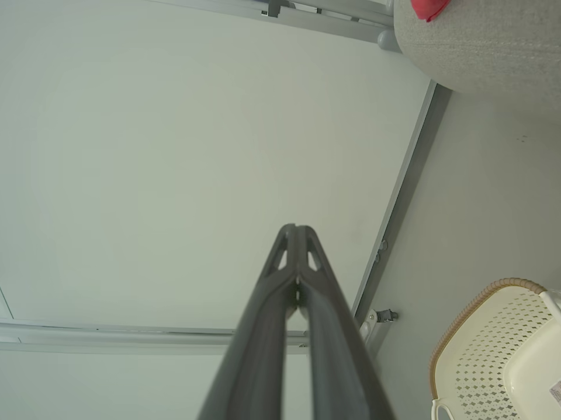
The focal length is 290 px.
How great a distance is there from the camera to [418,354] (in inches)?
29.83

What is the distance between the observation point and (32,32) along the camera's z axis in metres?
0.583

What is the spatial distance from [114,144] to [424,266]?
0.860m

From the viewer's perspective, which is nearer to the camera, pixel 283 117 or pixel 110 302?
pixel 283 117

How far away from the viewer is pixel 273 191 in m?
0.795

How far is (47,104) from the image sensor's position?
652mm

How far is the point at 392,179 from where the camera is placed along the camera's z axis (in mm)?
799

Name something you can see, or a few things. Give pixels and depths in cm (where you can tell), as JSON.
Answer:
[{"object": "basket", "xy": [533, 350], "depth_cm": 44.6}, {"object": "clothing", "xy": [427, 6]}, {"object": "seat", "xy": [527, 52], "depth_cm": 18.3}]

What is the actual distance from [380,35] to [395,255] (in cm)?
62.9

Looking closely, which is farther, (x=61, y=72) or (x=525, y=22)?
(x=61, y=72)

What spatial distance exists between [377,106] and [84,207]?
815 millimetres

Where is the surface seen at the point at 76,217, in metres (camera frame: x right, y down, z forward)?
(-0.562, 0.022, 0.792)

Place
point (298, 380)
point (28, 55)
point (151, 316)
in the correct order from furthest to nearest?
point (151, 316) → point (298, 380) → point (28, 55)

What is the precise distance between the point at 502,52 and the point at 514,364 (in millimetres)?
523

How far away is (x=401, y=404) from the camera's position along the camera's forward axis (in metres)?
0.801

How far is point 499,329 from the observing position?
1.434ft

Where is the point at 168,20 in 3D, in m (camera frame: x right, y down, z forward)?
(-0.237, -0.401, 0.596)

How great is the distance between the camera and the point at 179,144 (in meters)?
0.719
